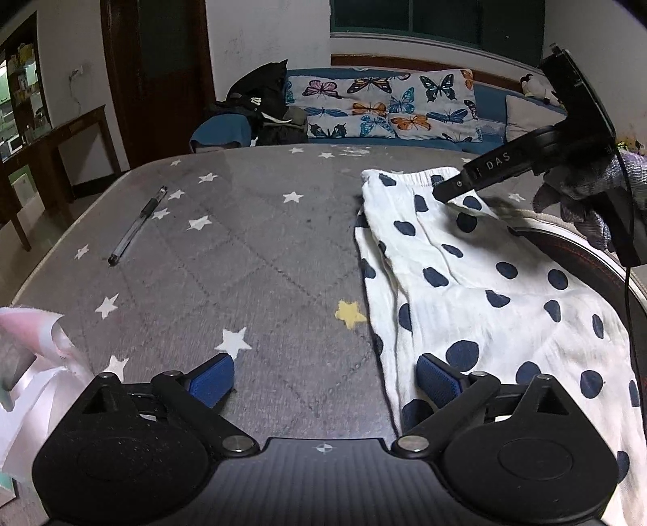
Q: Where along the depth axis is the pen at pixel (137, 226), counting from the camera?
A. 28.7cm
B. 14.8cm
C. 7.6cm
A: A
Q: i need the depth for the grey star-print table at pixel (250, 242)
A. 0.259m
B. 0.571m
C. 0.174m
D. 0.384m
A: A
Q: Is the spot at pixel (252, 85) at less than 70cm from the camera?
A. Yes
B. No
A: B
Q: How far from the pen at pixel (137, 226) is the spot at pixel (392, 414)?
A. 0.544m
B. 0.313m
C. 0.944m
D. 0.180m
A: B
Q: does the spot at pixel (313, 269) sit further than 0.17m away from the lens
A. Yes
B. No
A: A
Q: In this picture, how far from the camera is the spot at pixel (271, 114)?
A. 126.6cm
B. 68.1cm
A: A
